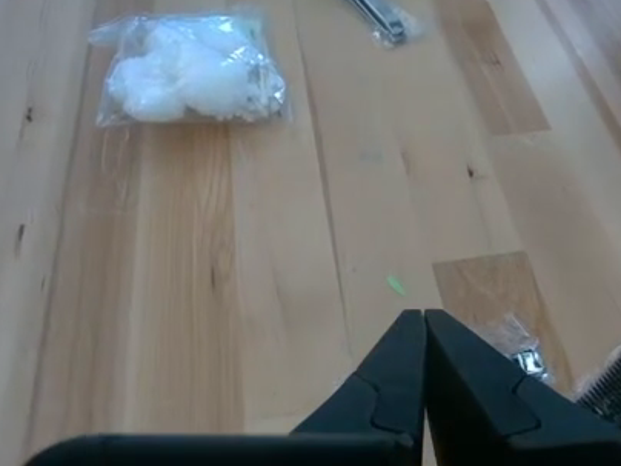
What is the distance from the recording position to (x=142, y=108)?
250 mm

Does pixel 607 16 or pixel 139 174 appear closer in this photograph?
pixel 139 174

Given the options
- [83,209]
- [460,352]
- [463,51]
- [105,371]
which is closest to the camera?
[460,352]

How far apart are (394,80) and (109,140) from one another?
0.520 feet

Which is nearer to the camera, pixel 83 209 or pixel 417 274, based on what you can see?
pixel 417 274

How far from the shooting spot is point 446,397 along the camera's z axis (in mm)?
79

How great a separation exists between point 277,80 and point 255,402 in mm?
164

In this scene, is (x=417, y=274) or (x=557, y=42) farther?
(x=557, y=42)

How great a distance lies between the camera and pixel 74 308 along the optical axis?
223 millimetres

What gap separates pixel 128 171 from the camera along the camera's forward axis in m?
0.261

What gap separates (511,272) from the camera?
0.723 ft

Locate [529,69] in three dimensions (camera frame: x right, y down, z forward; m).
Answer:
(0.136, -0.102, 0.294)

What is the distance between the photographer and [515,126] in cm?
26.9

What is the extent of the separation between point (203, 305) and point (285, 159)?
8.6 centimetres

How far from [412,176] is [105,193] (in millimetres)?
150

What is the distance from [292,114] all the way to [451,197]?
9.9cm

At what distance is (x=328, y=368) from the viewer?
7.96 inches

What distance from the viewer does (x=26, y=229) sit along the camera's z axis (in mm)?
245

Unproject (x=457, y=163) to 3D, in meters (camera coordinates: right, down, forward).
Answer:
(0.078, -0.037, 0.256)

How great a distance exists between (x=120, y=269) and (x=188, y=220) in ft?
0.118

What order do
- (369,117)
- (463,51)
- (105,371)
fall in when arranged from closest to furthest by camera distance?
(105,371), (369,117), (463,51)

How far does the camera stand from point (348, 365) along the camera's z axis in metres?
0.202

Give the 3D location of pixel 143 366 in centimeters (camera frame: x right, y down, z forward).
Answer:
(-6.5, 5.3, 20.8)
